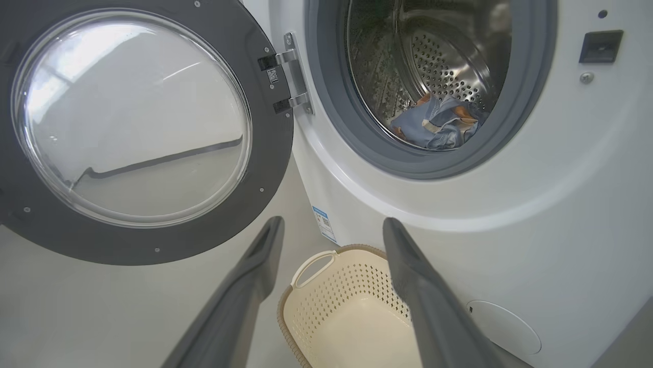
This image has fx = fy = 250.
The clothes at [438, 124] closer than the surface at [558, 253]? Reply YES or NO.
NO
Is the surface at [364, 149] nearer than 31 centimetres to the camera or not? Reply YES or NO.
NO
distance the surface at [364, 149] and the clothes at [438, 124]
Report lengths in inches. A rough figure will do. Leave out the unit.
5
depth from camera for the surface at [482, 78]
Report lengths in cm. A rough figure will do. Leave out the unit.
56
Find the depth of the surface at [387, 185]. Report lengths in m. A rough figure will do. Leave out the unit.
0.45
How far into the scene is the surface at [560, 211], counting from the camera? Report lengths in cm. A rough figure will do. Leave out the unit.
24
